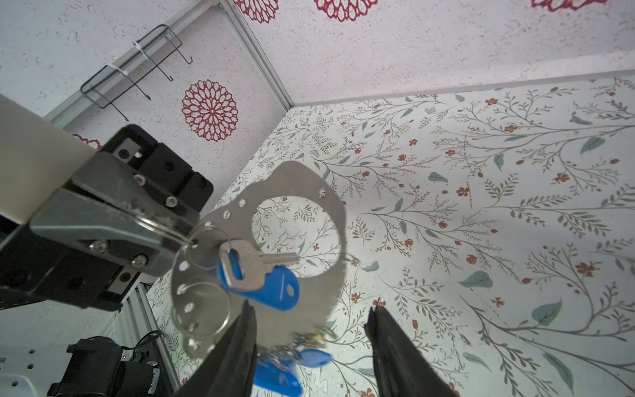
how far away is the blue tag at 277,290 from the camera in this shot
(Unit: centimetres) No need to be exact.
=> 12 centimetres, roughly.
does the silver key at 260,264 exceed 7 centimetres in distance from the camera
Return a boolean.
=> true
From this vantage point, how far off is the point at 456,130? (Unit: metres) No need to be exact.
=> It's roughly 0.41 metres from the lens.
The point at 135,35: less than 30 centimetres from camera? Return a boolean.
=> false
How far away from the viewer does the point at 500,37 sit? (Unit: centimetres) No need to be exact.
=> I'd estimate 40 centimetres.
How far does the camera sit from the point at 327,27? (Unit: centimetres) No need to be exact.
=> The camera is 57 centimetres from the point at 327,27.
